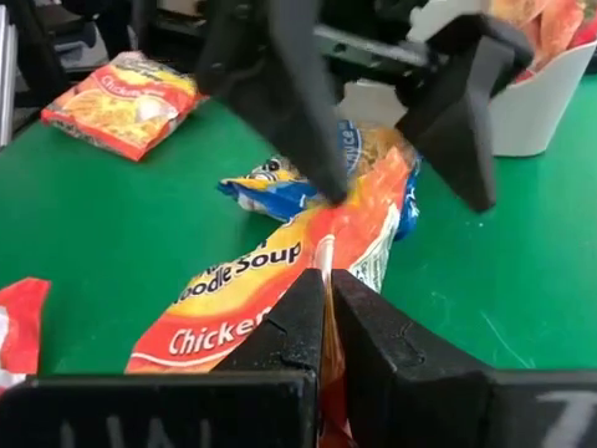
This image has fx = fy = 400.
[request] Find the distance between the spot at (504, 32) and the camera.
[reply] 181 millimetres
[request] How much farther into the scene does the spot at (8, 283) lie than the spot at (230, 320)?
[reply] 114 millimetres
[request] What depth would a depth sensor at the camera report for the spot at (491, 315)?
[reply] 202 millimetres
